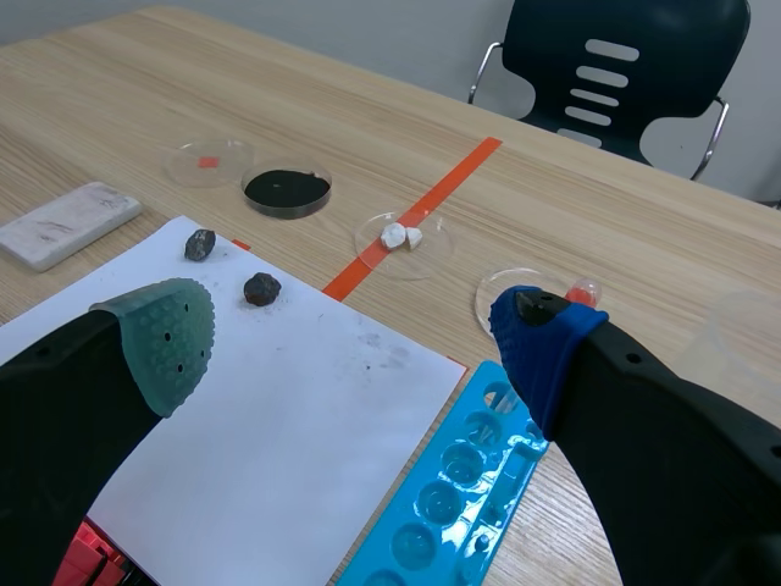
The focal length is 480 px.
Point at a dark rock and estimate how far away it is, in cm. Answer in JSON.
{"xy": [261, 289], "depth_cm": 36.7}
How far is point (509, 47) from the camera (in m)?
1.042
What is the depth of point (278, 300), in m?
0.381
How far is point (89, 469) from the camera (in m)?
0.087
